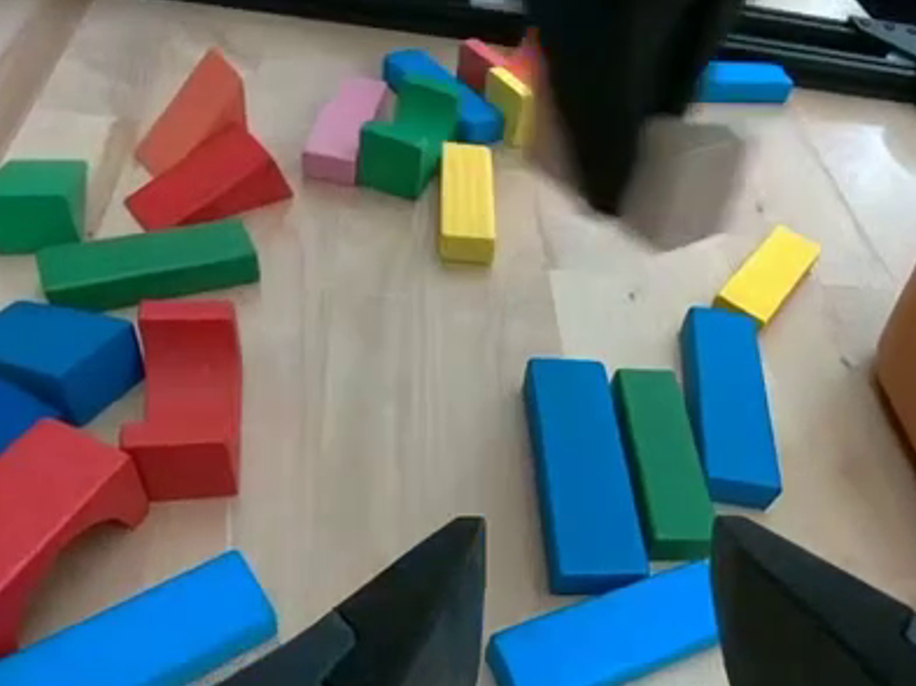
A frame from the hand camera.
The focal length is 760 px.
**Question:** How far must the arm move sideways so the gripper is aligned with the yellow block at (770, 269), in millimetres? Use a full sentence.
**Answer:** The lateral offset of the yellow block at (770, 269) from the gripper fingertips is 100 millimetres to the right.

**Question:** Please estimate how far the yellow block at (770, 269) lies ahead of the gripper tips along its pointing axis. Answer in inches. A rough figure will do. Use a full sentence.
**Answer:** Counting only the direction the gripper points, the yellow block at (770, 269) is ahead of the jaw tips by 10 inches.

